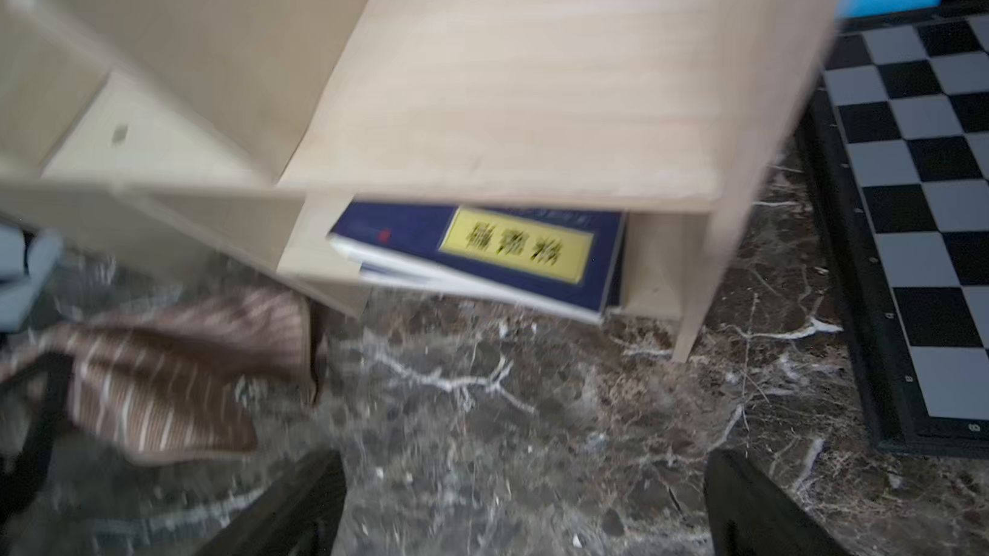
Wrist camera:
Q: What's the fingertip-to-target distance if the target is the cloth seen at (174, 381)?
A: about 330 mm
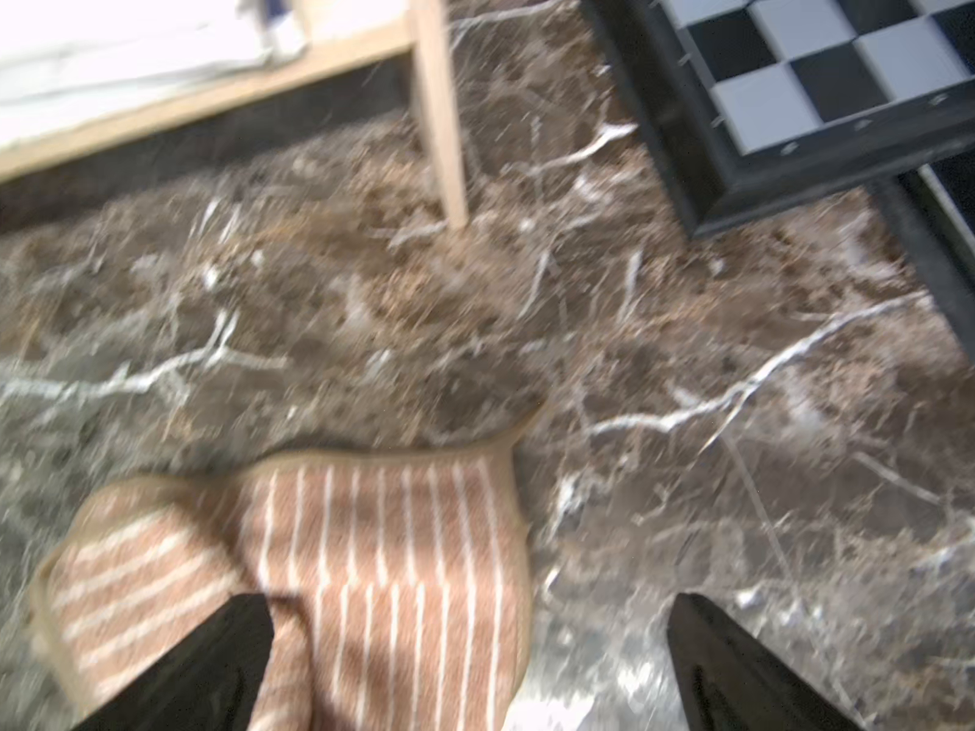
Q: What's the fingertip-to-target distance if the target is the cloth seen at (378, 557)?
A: about 128 mm
